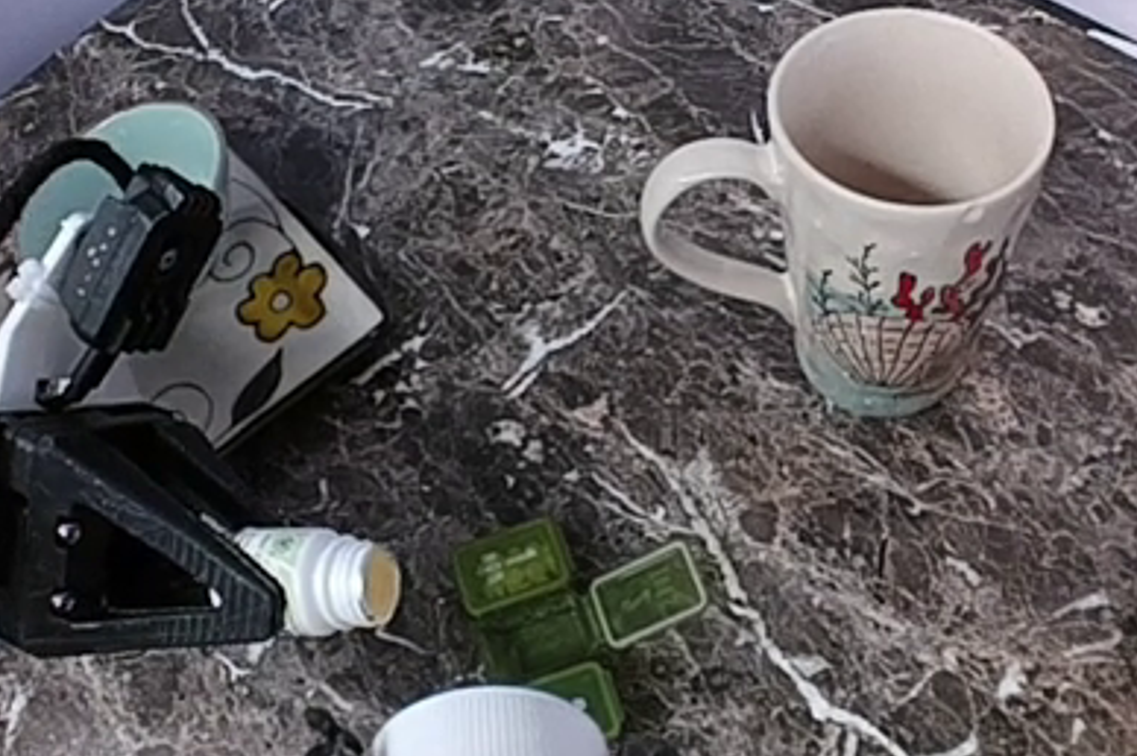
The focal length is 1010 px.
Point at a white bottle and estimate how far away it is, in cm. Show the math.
Location: (341, 581)
Edge pixels: (317, 528), (317, 634)
Size in pixels = 634 − 528 = 106 px
Actual size ≈ 2.8 cm
Distance = focal length × actual size ÷ size in pixels = 1010 × 2.8 ÷ 106 = 26.7 cm
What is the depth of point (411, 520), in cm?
40.2
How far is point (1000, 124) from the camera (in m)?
0.306
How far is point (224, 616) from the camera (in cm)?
25.3
